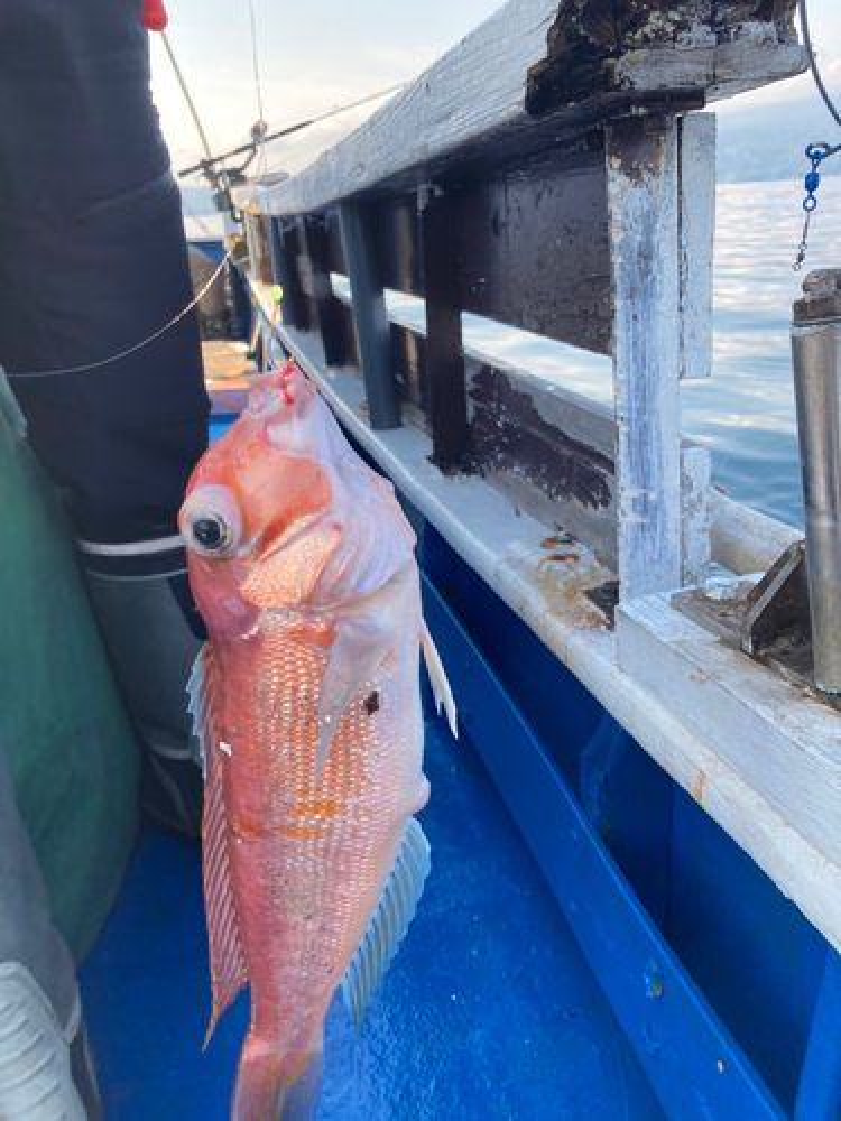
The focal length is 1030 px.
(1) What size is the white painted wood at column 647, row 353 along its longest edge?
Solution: 320 millimetres
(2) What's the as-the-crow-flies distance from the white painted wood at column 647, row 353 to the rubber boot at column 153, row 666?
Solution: 627 millimetres
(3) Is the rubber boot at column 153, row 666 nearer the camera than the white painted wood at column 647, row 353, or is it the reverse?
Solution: the white painted wood
